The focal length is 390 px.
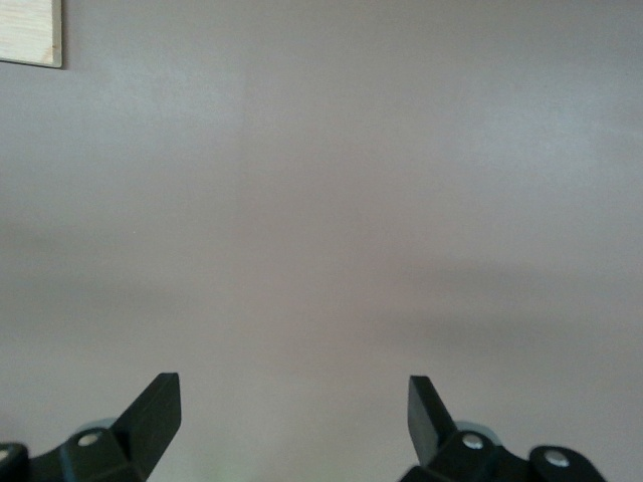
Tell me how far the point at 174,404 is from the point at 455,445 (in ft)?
0.336

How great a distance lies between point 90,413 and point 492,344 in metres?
0.622

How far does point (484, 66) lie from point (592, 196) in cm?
23.0

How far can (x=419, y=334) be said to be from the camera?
0.568 meters

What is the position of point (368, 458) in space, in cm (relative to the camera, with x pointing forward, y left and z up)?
(60.9, -7.0, -34.1)

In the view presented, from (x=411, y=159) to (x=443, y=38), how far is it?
154 millimetres

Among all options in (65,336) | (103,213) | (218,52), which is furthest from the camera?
(65,336)

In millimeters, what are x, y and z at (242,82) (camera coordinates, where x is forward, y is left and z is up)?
(503, 106, 208)

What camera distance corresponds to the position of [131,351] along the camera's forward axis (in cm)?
57.7

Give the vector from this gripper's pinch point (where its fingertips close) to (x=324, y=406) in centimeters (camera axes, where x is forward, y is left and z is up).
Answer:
(42.8, -1.1, -19.0)

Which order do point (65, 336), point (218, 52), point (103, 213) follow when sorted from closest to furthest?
point (218, 52)
point (103, 213)
point (65, 336)

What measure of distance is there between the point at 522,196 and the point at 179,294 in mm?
500

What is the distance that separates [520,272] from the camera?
1.796ft

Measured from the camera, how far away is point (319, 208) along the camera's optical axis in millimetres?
533

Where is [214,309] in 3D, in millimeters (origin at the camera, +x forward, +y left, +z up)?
(563, 159, -98)

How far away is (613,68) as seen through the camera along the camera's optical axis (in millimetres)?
494

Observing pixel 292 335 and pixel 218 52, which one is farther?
pixel 292 335

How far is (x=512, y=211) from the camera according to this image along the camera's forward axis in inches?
20.91

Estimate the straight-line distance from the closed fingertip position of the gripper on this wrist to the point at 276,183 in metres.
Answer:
0.393

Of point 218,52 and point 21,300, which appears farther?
point 21,300

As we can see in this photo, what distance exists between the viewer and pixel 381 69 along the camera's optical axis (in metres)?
0.498

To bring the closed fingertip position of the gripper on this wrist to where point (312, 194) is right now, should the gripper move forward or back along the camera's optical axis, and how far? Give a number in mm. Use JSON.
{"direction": "forward", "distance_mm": 366}

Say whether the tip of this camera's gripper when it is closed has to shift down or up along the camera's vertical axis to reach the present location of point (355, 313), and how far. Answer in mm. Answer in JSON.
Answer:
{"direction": "down", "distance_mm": 43}

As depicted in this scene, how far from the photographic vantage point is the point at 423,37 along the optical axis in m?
0.489

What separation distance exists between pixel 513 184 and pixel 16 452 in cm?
55.6

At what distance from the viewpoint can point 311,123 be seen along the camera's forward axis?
512 millimetres
